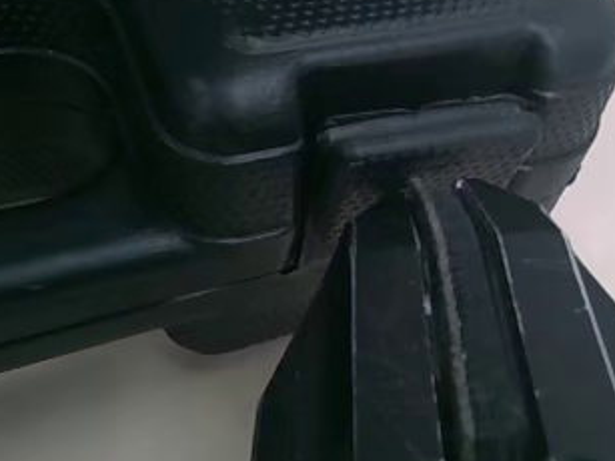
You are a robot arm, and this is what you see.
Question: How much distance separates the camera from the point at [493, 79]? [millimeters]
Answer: 92

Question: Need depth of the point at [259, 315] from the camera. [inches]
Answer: 4.2

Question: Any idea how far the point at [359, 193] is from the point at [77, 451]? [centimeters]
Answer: 5.1

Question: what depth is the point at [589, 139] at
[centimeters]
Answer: 10.4

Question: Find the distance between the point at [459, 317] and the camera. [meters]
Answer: 0.067

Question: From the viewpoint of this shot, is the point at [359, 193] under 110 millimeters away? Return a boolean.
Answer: True

